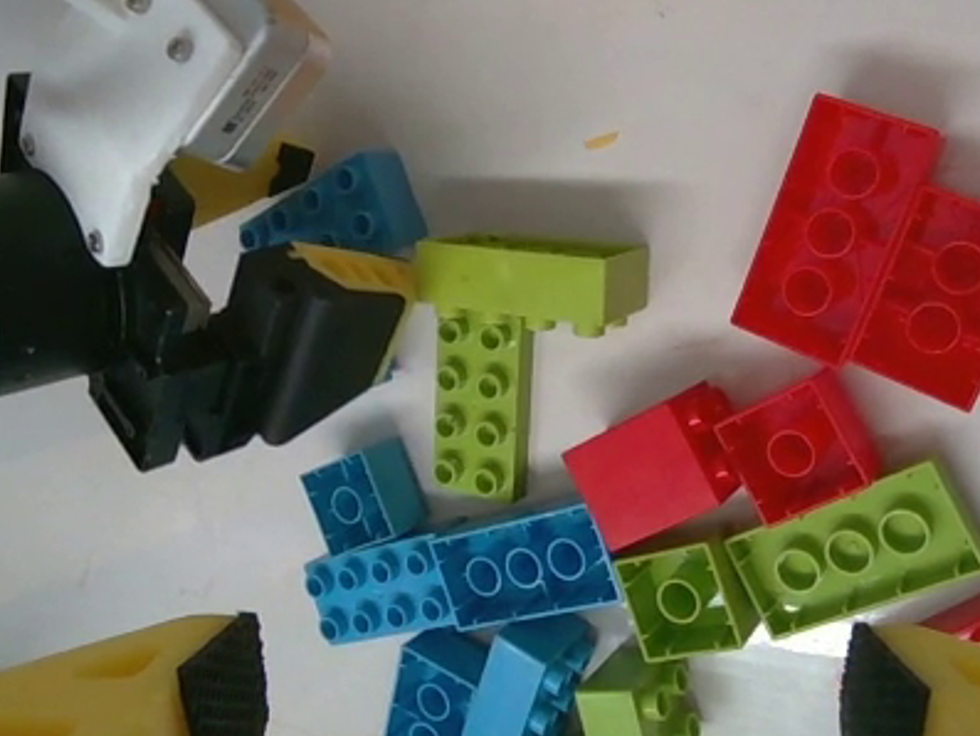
Input: Where would you grab the red lego @ (657, 470), its right or left side, to pull it out toward the nearest side edge of the image?
Output: right
Input: Which side of the frame, left or right, is free of the red lego @ (657, 470)?
Output: left
Input: Does nudging the blue brick @ (536, 660) toward the left edge of the picture mean closing in on the green brick @ (894, 539) sideways?
Output: no
Input: Between the green brick @ (894, 539) and the blue brick @ (536, 660), which would min() with key set to pixel x return, the green brick @ (894, 539) or the blue brick @ (536, 660)?
Output: the blue brick
